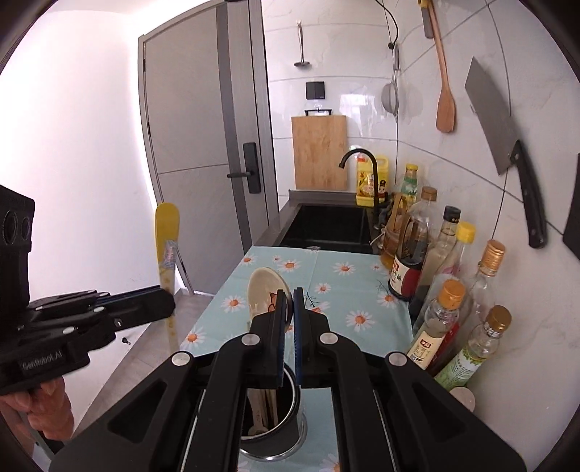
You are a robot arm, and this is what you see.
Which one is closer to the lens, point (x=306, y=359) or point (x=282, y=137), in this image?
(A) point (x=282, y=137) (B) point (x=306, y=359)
B
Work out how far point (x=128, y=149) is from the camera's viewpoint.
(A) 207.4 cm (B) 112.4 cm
B
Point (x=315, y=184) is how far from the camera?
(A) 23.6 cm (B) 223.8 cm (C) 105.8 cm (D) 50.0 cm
C
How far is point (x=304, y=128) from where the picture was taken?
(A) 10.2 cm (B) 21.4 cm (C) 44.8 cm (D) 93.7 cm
D
